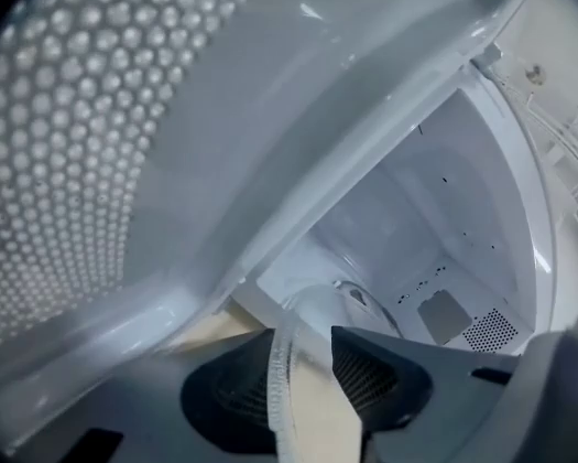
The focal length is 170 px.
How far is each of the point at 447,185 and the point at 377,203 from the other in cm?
14.8

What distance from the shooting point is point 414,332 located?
21.9 centimetres

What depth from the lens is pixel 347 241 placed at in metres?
0.344

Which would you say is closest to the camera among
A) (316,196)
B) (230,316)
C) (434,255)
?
(316,196)

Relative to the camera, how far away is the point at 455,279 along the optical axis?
22.2cm

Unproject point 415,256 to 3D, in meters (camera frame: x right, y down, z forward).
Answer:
(0.275, 0.051, 0.302)

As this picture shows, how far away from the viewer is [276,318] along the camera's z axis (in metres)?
0.111

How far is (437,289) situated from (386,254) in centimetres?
12.9

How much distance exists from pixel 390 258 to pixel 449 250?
128 millimetres

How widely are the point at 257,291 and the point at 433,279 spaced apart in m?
0.365

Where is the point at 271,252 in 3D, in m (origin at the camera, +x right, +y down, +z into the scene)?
(-0.010, 0.012, 0.089)

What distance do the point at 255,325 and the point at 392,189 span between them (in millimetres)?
318

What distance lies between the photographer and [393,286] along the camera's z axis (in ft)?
1.076

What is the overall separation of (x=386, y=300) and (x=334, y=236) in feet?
0.643

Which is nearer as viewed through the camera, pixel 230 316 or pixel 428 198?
pixel 230 316

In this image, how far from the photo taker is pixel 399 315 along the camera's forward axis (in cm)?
27.5

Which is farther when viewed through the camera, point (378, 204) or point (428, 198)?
point (378, 204)

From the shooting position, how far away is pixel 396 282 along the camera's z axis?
0.326 meters

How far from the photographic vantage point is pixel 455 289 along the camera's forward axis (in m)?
0.208

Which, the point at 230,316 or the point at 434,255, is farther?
the point at 434,255

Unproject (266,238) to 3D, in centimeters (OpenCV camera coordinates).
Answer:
(-1.1, 0.4, 8.3)

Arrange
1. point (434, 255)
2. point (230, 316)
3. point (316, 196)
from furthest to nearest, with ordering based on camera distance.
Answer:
1. point (434, 255)
2. point (230, 316)
3. point (316, 196)

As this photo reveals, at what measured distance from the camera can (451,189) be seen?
15.7 centimetres
